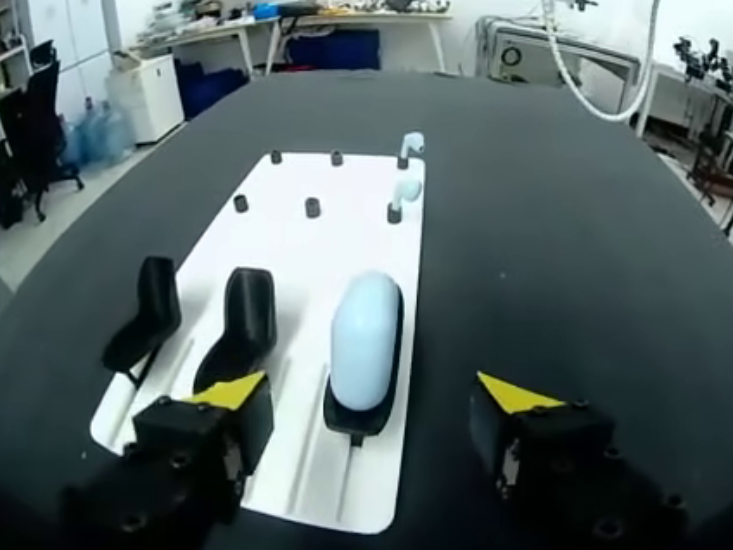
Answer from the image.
The camera sees the point at x=659, y=94 at a depth of 217 centimeters.
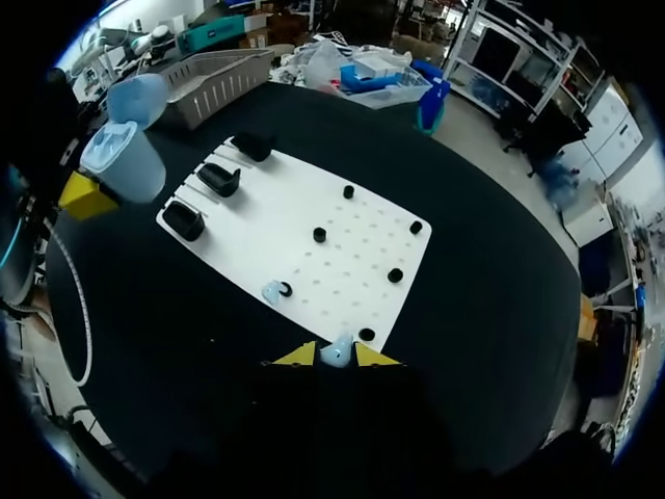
The camera sees the black peg at pixel x=366, y=335 at a depth of 18 centimeters.
